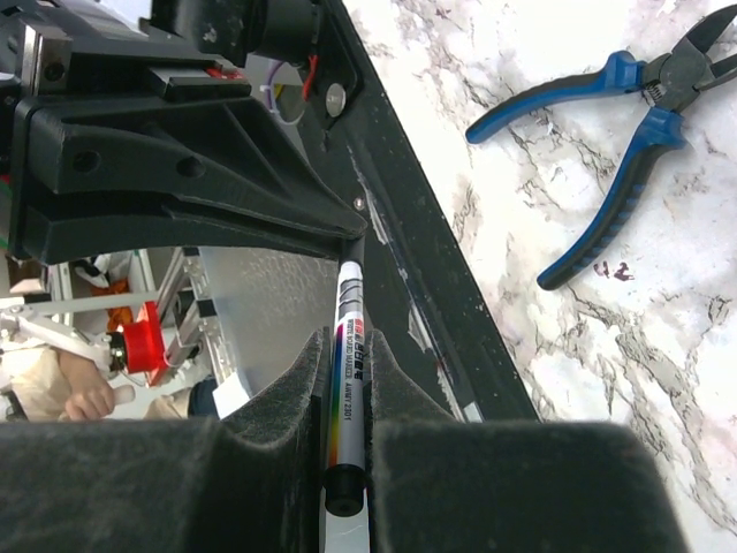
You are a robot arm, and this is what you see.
<question>Estimate the true distance between the point at (323, 125) and the point at (103, 243). Round it.</question>
<answer>0.32 metres.</answer>
<question>what depth is the point at (682, 189) at
Round it.</question>
<answer>0.22 metres.</answer>
<question>Out of the point at (323, 125) and the point at (509, 188), which one is the farther away?</question>
<answer>The point at (323, 125).</answer>
<question>Seen from the camera, which is farther off, the point at (103, 243) or the point at (380, 199)?</question>
<answer>The point at (380, 199).</answer>
